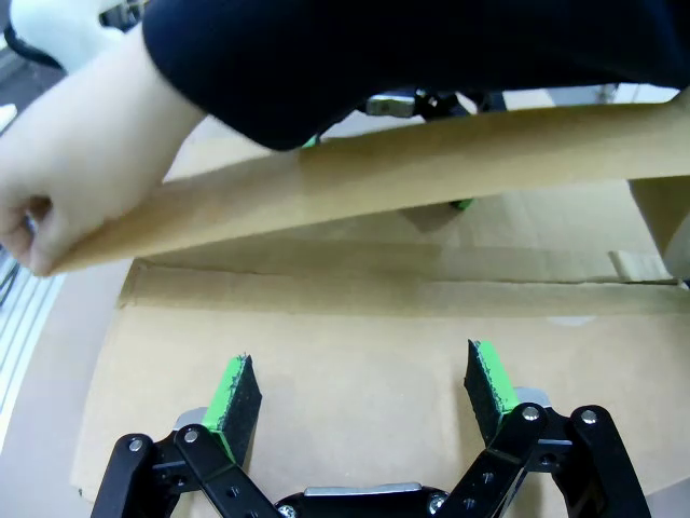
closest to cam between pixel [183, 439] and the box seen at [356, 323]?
That would be pixel [183, 439].
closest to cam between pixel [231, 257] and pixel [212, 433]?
That would be pixel [212, 433].
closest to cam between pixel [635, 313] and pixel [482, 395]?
That would be pixel [482, 395].
